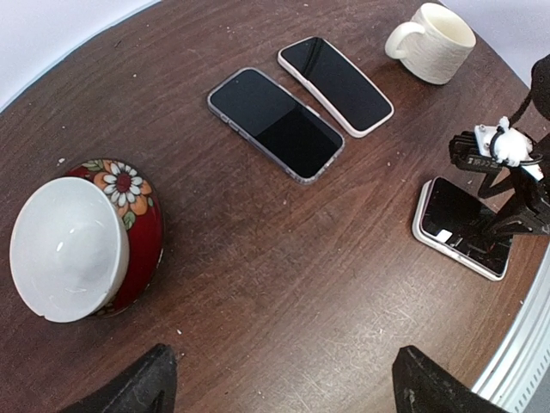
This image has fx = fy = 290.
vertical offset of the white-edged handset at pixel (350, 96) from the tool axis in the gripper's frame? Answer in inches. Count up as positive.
3
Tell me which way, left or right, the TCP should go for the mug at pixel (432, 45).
right
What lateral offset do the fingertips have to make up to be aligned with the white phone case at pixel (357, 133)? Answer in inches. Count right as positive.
3
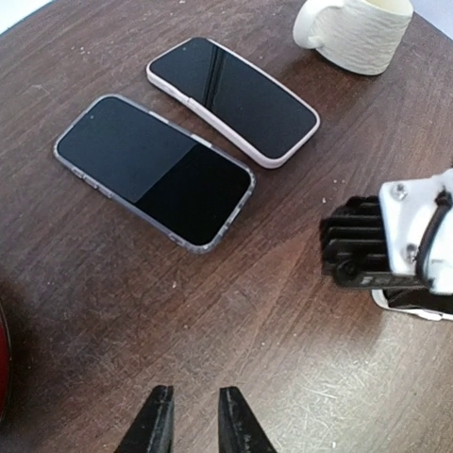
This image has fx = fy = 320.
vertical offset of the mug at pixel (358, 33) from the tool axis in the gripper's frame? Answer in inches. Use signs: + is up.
7
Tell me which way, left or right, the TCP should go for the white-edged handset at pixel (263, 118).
right
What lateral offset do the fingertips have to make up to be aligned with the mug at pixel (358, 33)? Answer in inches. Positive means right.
6
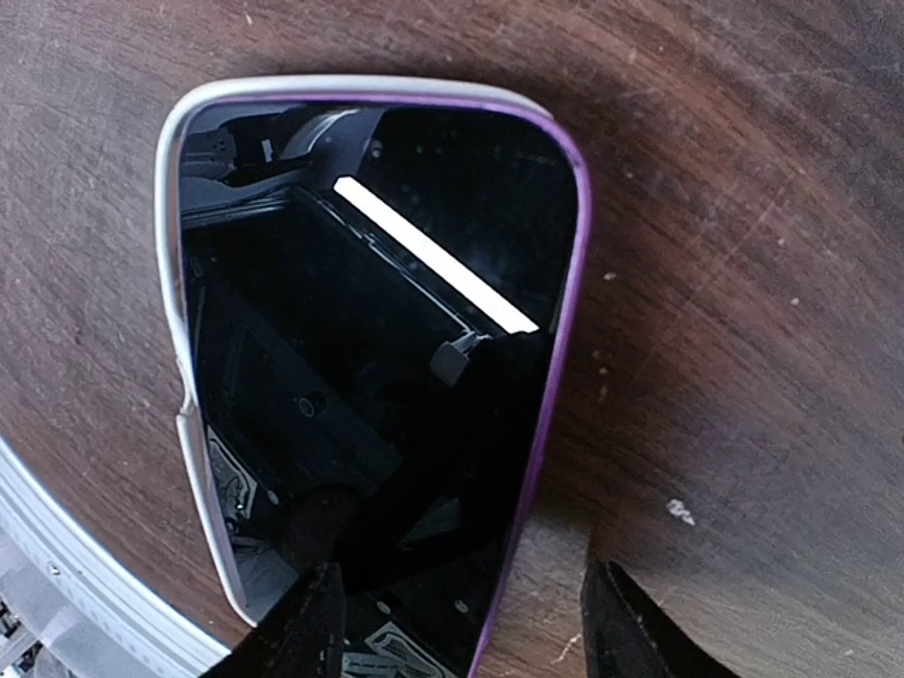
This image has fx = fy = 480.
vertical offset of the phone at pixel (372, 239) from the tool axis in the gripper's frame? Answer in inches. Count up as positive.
3
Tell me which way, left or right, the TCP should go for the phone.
left
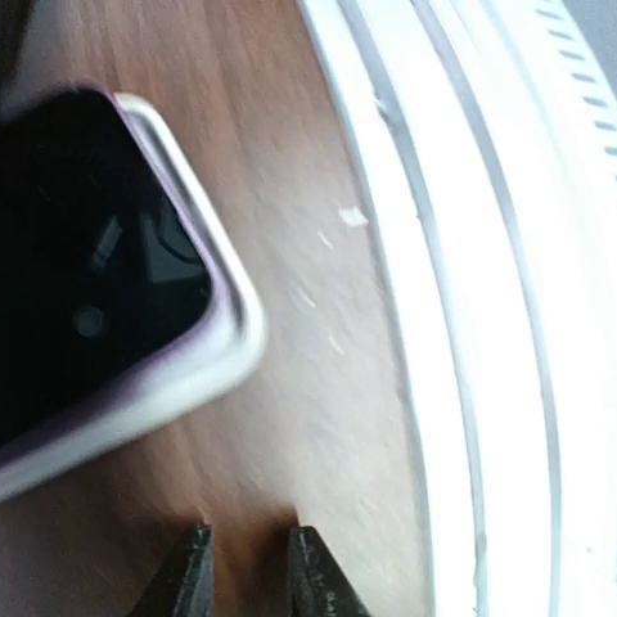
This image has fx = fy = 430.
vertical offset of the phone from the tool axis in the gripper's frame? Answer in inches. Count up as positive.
2
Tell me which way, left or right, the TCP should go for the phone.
left
